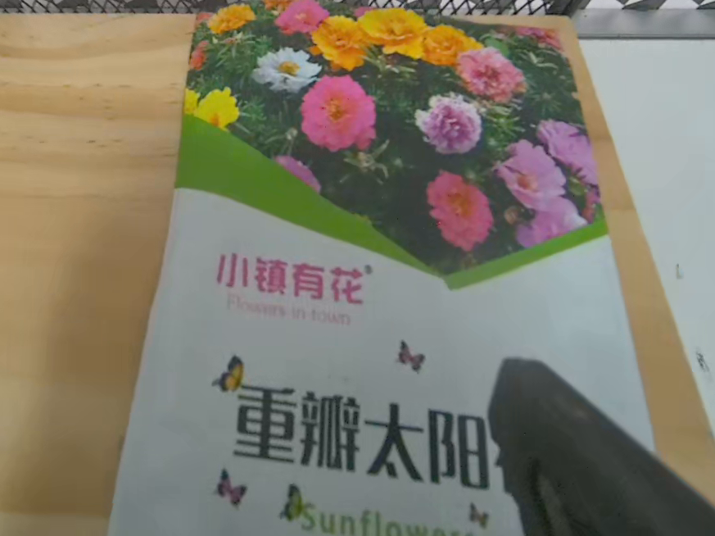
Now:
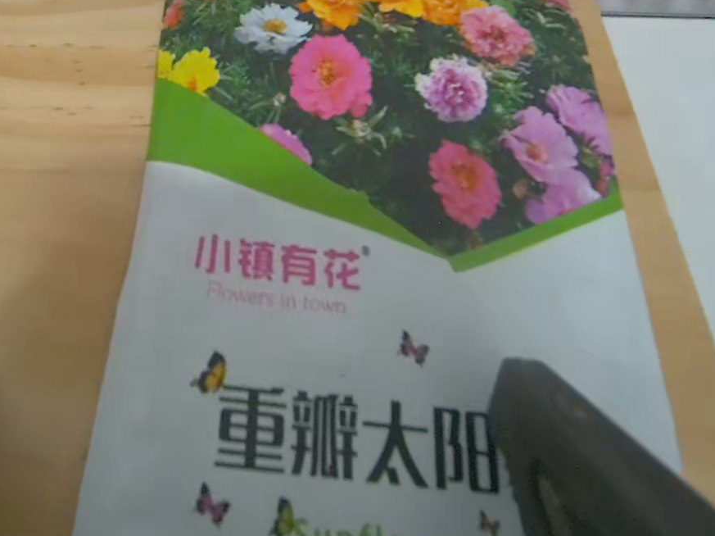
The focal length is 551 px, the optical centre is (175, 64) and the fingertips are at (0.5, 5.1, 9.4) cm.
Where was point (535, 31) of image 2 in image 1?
[527, 70]
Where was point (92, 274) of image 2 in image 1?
[127, 287]
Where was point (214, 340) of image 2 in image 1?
[233, 346]
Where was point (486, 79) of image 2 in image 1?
[480, 114]
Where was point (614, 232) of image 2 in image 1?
[599, 254]
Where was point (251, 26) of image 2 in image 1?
[267, 68]
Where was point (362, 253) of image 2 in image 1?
[365, 271]
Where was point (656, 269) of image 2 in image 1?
[634, 285]
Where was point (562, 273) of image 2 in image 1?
[550, 292]
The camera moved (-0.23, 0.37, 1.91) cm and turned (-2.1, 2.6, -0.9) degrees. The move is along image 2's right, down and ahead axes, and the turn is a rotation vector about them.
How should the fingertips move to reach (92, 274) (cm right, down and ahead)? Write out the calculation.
In image 1: (127, 287)
Lens distortion: small, but non-square pixels can throw off triangulation
Estimated depth ≈ 10.9 cm
Right of the camera ≈ -1.6 cm
Down from the camera ≈ 3.9 cm
Offset = (right, down, depth) - fingertips = (-1.6, 3.9, 10.9) - (0.5, 5.1, 9.4) = (-2.1, -1.2, 1.5) cm
Is that point where the fingertips would close? no
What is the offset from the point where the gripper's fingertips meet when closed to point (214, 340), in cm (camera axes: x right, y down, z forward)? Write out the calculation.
In image 1: (233, 346)
Lens distortion: small, but non-square pixels can throw off triangulation
Estimated depth ≈ 10.3 cm
Right of the camera ≈ 0.7 cm
Down from the camera ≈ 4.8 cm
Offset = (right, down, depth) - fingertips = (0.7, 4.8, 10.3) - (0.5, 5.1, 9.4) = (0.2, -0.3, 0.9) cm
Is that point where the fingertips would close? maybe
